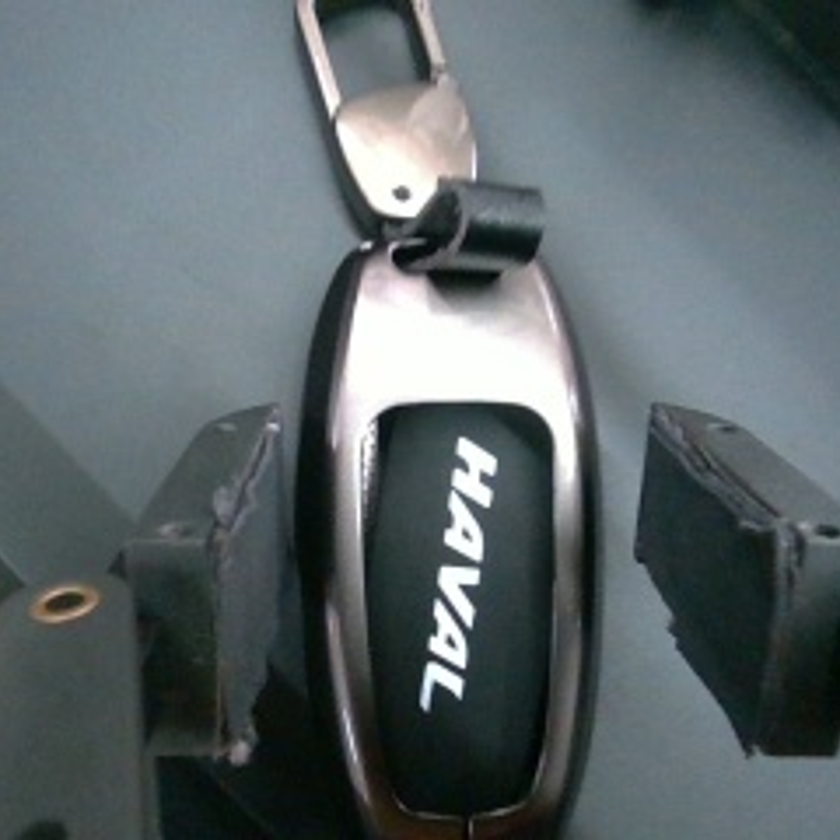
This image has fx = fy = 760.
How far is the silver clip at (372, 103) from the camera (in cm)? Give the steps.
Actual size ~ 2.1 cm
Opposite edges: (329, 119), (451, 76)
Size in pixels = sqrt((451 - 329)**2 + (119 - 76)**2) = 129 px
Distance from the camera = focal length * actual size / size in pixels = 760 * 2.1 / 129 = 12.4 cm
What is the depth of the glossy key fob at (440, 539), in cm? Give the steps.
Actual size ~ 3.4 cm
Opposite edges: (299, 539), (593, 539)
Size in pixels = 593 - 299 = 294 px
Distance from the camera = focal length * actual size / size in pixels = 760 * 3.4 / 294 = 8.8 cm
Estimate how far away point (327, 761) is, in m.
0.087
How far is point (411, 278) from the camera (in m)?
0.092
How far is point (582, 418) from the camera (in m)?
0.090
